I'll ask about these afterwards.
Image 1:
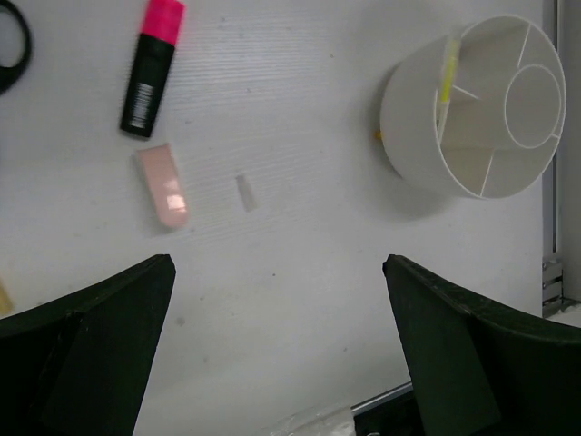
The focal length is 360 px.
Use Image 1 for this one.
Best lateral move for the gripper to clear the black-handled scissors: right.
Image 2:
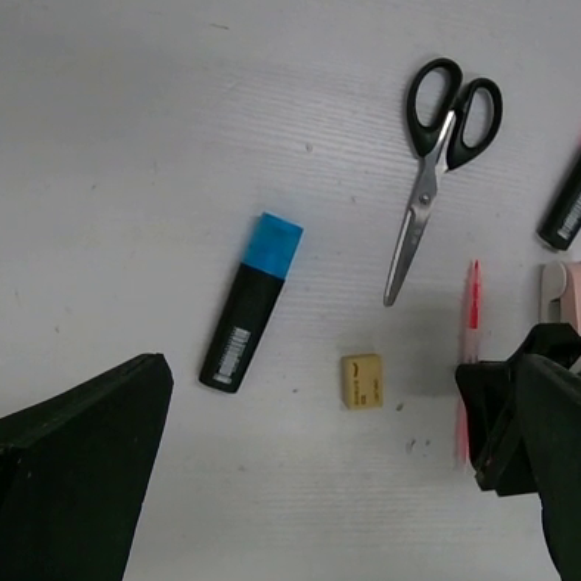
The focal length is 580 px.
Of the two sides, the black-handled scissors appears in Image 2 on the right.
